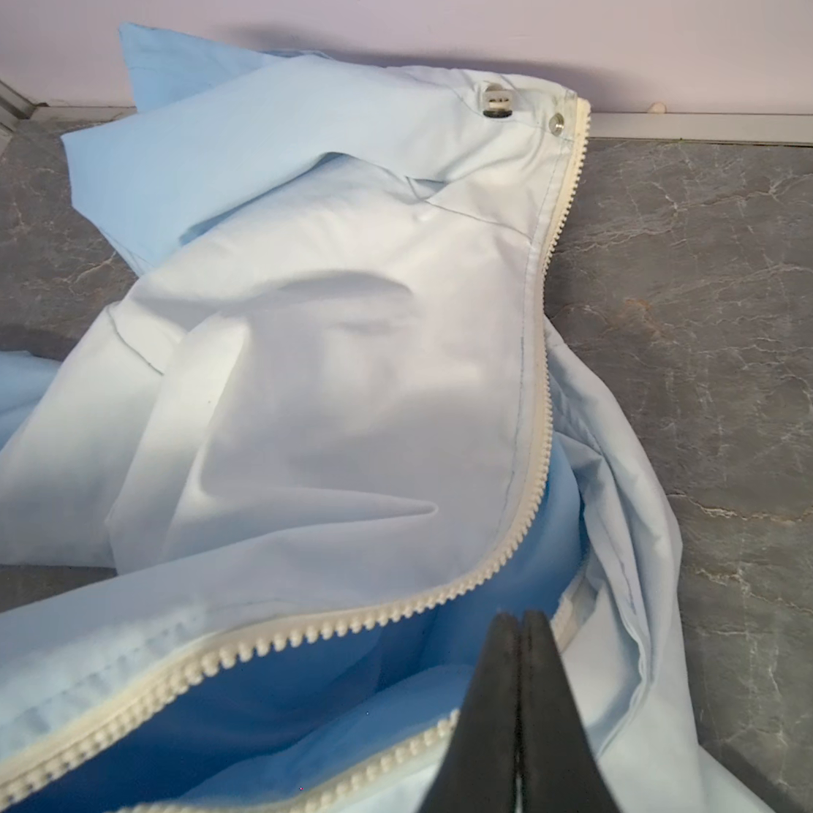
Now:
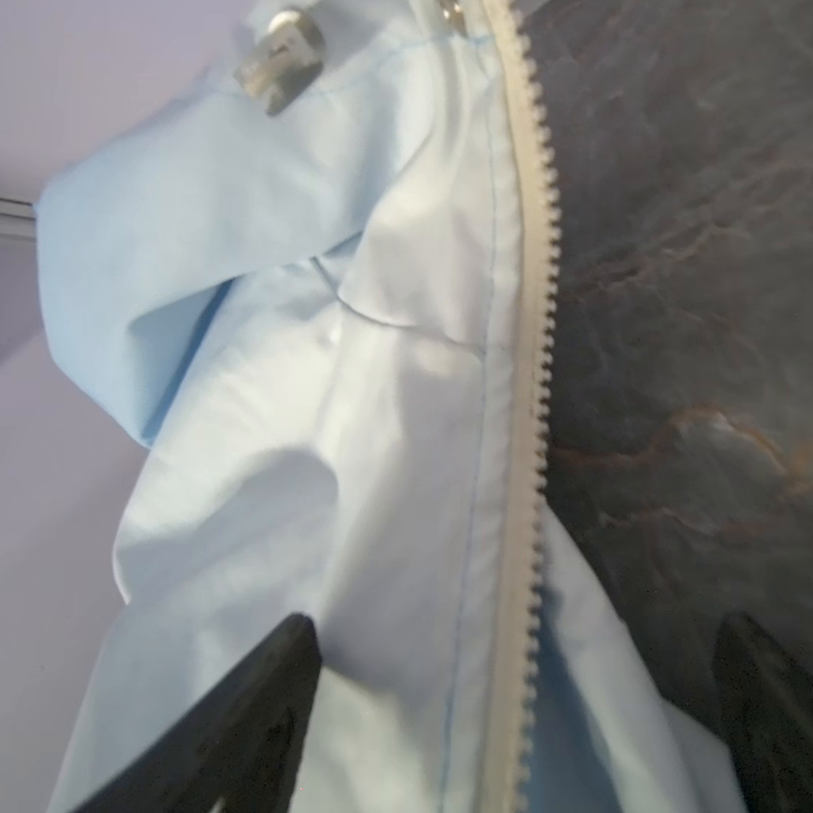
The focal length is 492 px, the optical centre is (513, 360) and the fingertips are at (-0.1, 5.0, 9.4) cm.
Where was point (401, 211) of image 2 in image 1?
[490, 179]
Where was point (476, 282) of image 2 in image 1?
[532, 217]
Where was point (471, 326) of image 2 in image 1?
[529, 231]
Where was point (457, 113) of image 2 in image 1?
[536, 155]
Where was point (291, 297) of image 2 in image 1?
[393, 190]
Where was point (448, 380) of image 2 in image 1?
[516, 247]
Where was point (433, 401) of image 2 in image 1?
[509, 253]
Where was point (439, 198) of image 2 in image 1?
[516, 181]
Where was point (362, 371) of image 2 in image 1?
[453, 235]
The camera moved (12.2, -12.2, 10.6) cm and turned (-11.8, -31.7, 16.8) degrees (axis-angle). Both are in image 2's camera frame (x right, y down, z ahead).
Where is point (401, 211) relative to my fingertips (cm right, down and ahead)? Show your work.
Same point in image 1: (490, 179)
Lens distortion: small
Corrected for the turn = (490, 179) rotated by (11.8, 31.7, -16.8) degrees = (710, -5)
Disparity in x = 710 - 401 = 309 px
Pixels from centre = 710 - 513 = 197 px
Depth = (focal length × move right - pixels from centre × move ahead) / disparity = (492 × 12.2 - 197 × 10.6) / 309 = (6002.4 - 2088.2) / 309 = 3914.2 / 309 = 12.7 cm
Right of the camera ≈ -2.9 cm
Down from the camera ≈ -3.6 cm
From the fingertips = (right, down, depth) - fingertips = (-2.9, -3.6, 12.7) - (-0.1, 5.0, 9.4) = (-2.8, -8.6, 3.3) cm
Would closing now pinch that exact spot? no
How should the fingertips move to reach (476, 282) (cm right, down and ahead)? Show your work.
Same point in image 1: (532, 217)
Lens distortion: small
Corrected for the turn = (532, 217) rotated by (11.8, 31.7, -16.8) degrees = (779, 12)
Disparity in x = 779 - 476 = 303 px
Pixels from centre = 779 - 513 = 266 px
Depth = (focal length × move right - pixels from centre × move ahead) / disparity = (492 × 12.2 - 266 × 10.6) / 303 = (6002.4 - 2819.6) / 303 = 3182.8 / 303 = 10.5 cm
Right of the camera = (x - centre x) × depth / focal length = (476 - 513) × 10.5 / 492 = -0.8 cm
Down from the camera = (y - centre y) × depth / focal length = (282 - 360) × 10.5 / 492 = -1.7 cm
From the fingertips = (right, down, depth) - fingertips = (-0.8, -1.7, 10.5) - (-0.1, 5.0, 9.4) = (-0.7, -6.7, 1.1) cm
Would closing now pinch that exact spot? no
